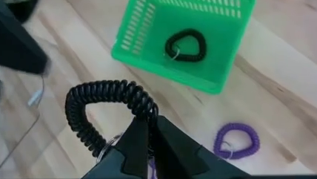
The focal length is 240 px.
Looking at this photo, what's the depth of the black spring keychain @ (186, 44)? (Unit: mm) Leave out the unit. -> 341
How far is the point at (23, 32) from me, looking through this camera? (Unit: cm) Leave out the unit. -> 12.3
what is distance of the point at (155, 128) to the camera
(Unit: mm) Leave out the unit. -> 95
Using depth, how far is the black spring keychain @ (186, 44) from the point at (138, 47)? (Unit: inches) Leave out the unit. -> 2.8
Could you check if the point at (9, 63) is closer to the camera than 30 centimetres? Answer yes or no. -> Yes.
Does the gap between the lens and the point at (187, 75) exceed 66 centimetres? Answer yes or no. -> No.
